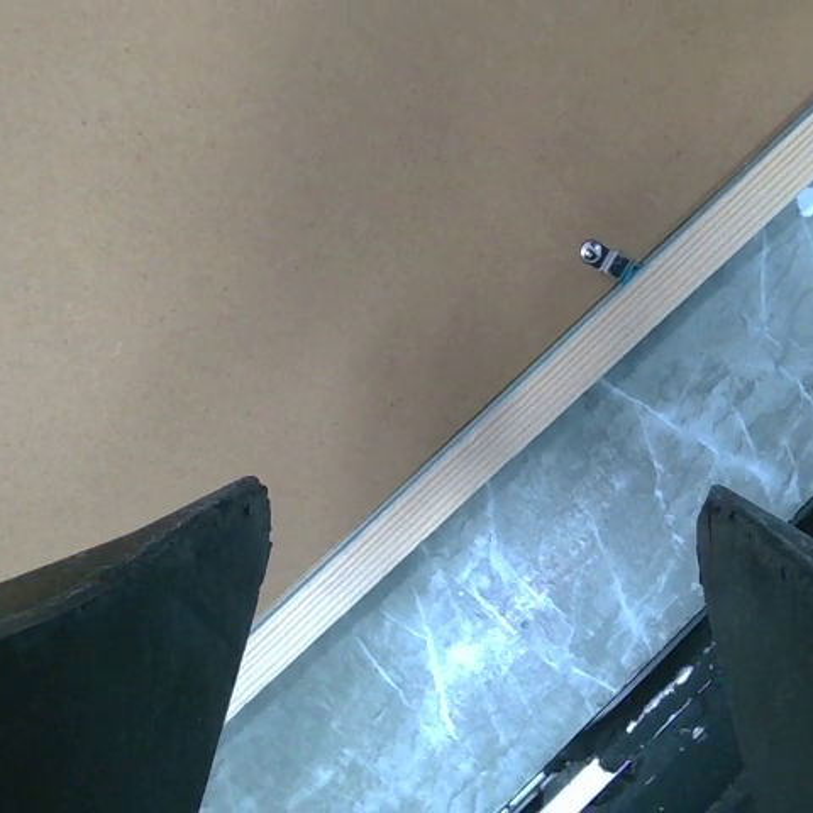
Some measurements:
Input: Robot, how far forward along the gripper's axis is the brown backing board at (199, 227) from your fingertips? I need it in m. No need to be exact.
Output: About 0.10 metres.
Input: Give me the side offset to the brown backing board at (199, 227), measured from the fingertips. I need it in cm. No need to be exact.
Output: 9 centimetres to the left.
